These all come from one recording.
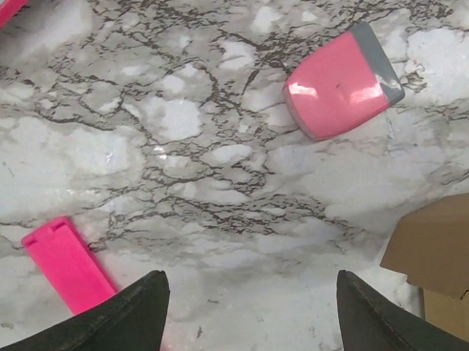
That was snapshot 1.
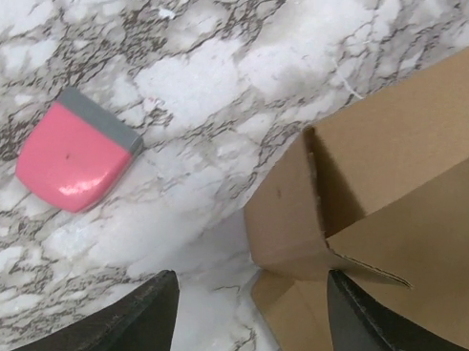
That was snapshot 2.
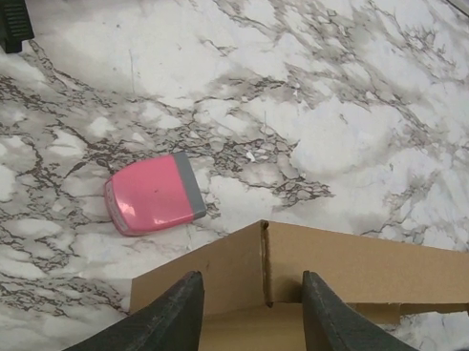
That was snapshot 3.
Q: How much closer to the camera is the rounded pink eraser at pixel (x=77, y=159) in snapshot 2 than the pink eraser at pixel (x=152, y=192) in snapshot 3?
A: 4.4 cm
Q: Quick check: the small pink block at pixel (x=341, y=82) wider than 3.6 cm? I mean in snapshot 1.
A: Yes
